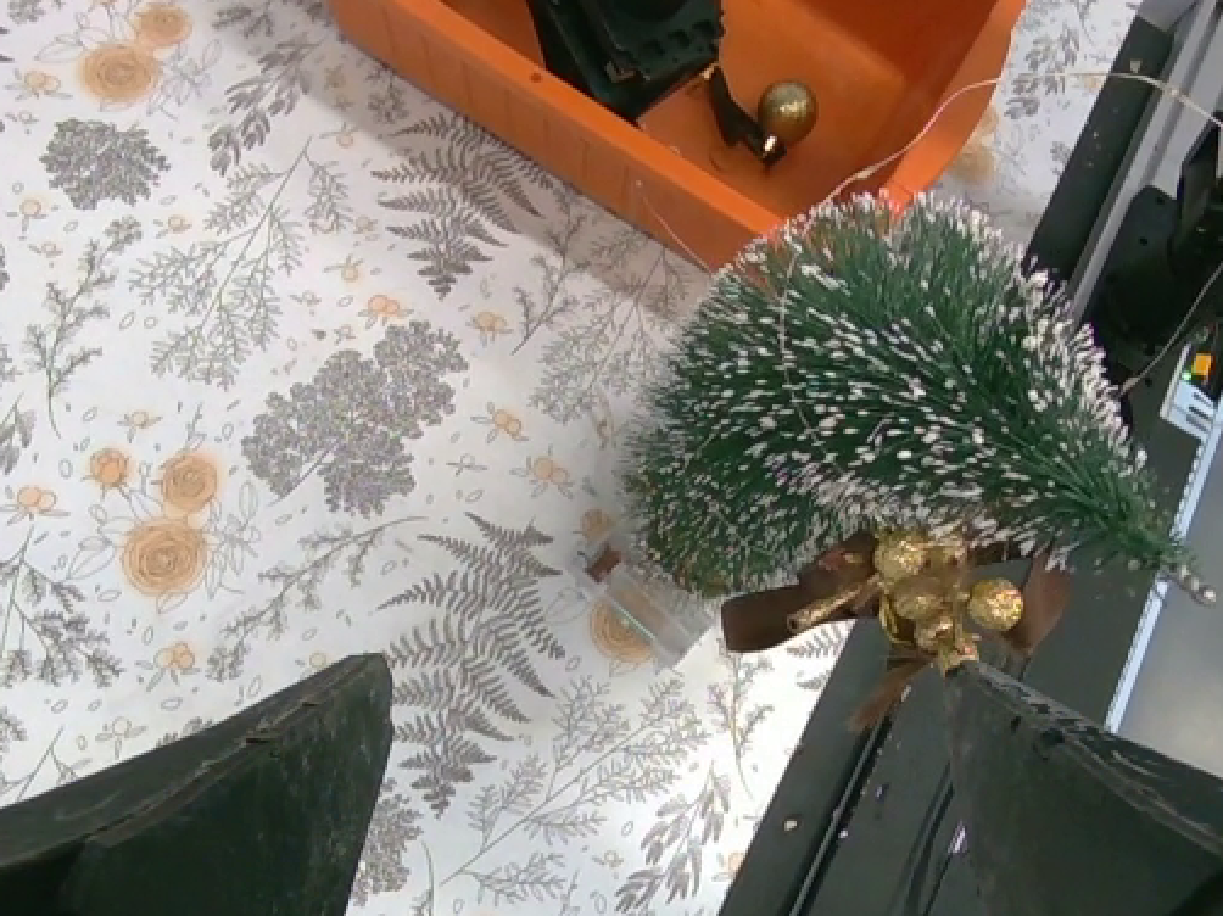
Input: I'm curious how wide the gold ball at (x=785, y=110) is. A rough figure will do.
Output: 36 mm
Input: Which is more close to camera, the tree at (x=873, y=373) or the gold ball at (x=785, y=110)?
Output: The tree
Input: Distance of the tree at (x=873, y=373) relative to the gold ball at (x=785, y=110)? A rough figure will do.
Output: 447 mm
